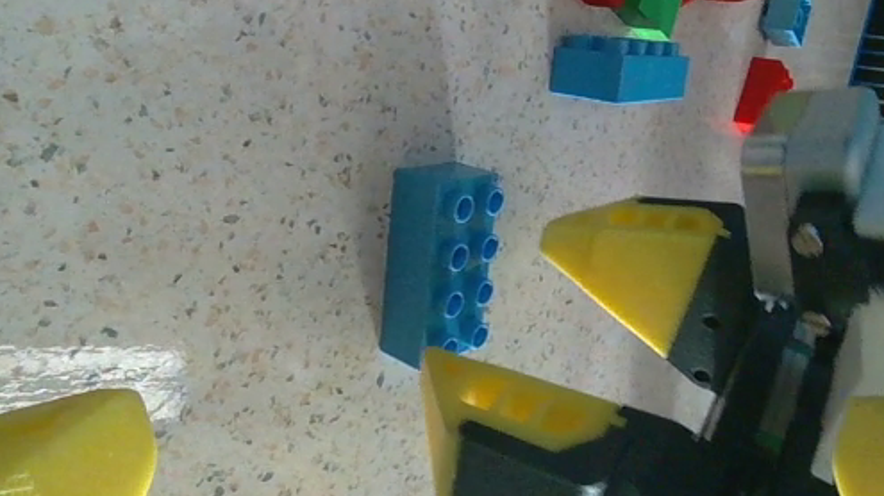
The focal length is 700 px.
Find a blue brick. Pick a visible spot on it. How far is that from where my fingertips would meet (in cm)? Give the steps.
Where the fingertips would meet: pixel (491, 429), depth ≈ 9.3 cm
Blue brick: pixel (449, 202), depth ≈ 21.4 cm
Forward = object depth - fingertip depth = 21.4 - 9.3 = 12.1 cm
Right of the fingertips ≈ -1.1 cm
Down from the fingertips ≈ -2.5 cm
Straight-line distance = √(forward² + right² + down²) = √(12.1² + (-1.1)² + (-2.5)²) = 12.4 cm
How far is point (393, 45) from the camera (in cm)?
21.1
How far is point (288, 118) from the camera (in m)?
0.187
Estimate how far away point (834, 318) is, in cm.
15.0
